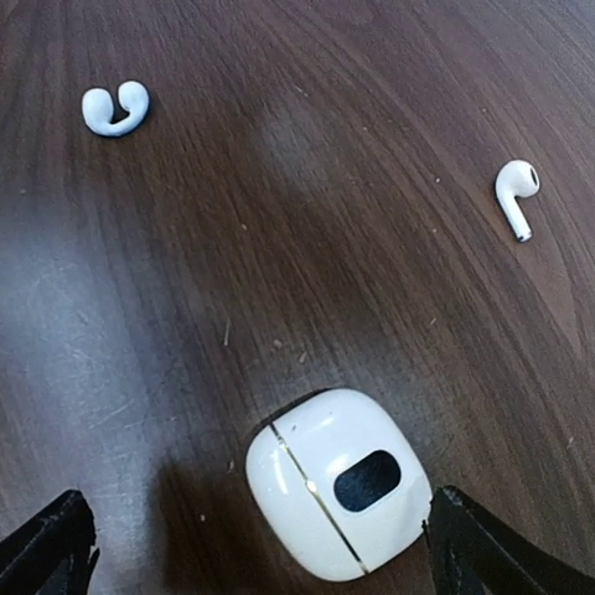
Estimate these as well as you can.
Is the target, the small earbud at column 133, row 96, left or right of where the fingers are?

Left

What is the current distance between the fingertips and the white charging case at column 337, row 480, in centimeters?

2.2 cm

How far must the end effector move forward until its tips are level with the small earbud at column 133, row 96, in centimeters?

11.4 cm

